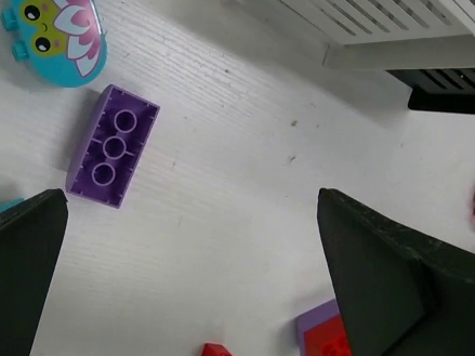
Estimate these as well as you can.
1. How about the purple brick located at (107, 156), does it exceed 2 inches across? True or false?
false
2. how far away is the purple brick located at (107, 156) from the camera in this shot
Roughly 9 inches from the viewpoint.
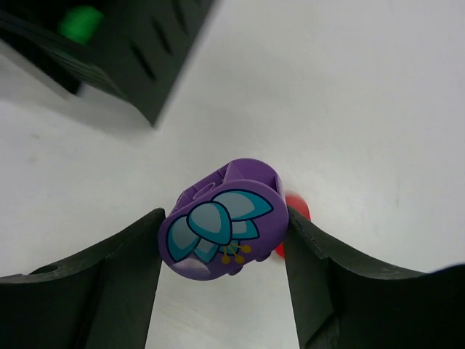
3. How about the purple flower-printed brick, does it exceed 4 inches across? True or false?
false
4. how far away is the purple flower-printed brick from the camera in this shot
Roughly 5 inches from the viewpoint.
